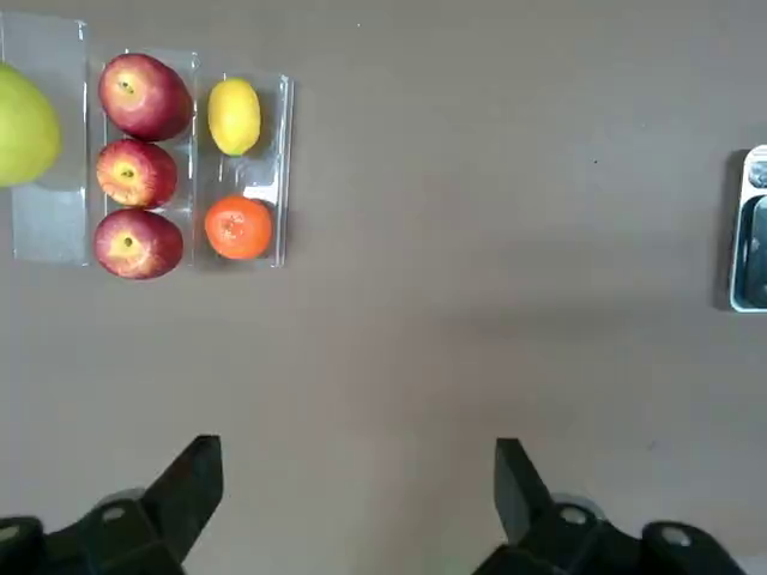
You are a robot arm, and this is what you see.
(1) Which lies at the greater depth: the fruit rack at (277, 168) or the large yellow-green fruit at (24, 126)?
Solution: fruit rack
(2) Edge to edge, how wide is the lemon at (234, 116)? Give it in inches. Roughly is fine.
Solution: 2
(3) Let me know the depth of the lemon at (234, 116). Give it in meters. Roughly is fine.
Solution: 0.51
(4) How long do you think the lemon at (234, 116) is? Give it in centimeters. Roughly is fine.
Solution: 9
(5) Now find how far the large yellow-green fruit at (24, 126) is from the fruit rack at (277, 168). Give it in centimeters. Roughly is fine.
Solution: 26
